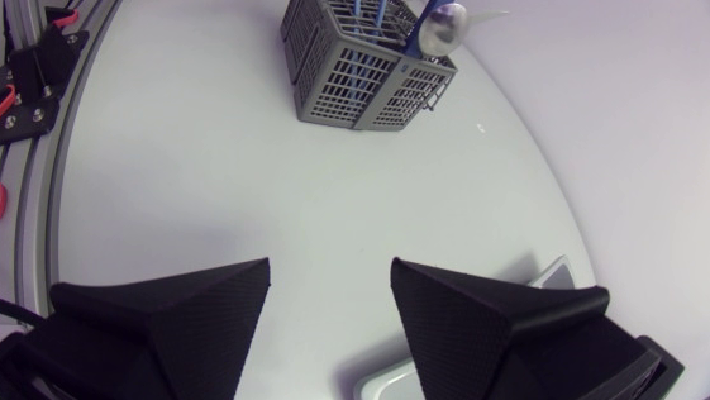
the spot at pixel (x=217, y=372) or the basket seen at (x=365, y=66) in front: The spot at pixel (x=217, y=372).
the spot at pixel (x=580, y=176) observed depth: 552 mm.
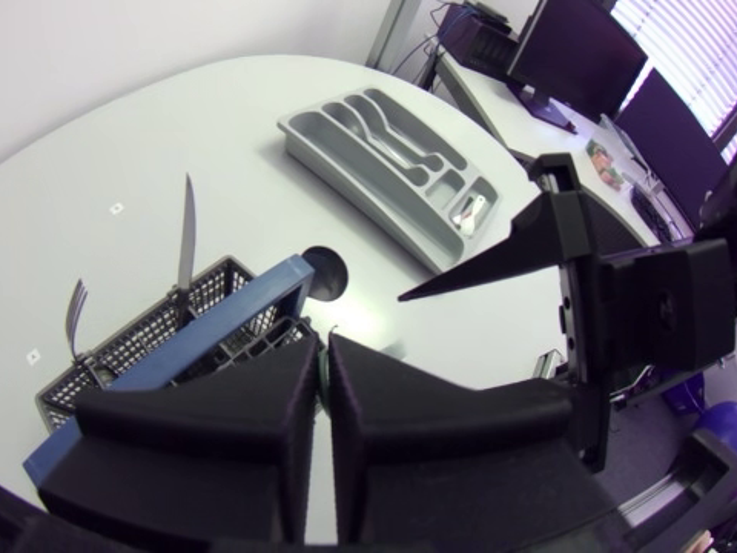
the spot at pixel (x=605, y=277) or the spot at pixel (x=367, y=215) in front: The spot at pixel (x=605, y=277).
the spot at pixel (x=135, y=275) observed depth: 352 mm.
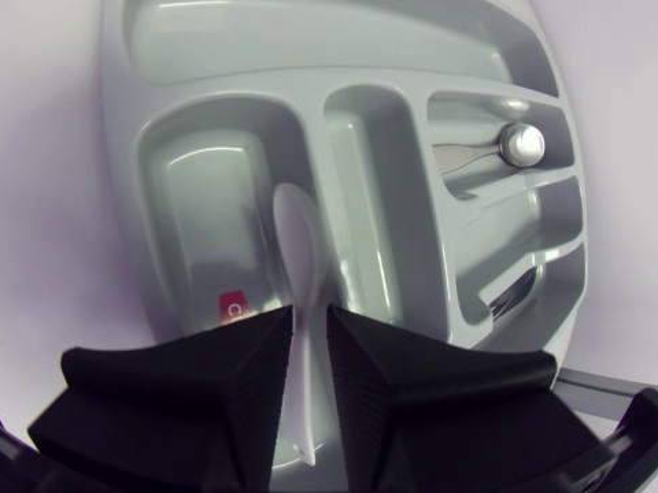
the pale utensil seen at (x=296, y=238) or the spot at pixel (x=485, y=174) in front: The pale utensil seen at (x=296, y=238).
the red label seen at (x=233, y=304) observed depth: 128 mm.
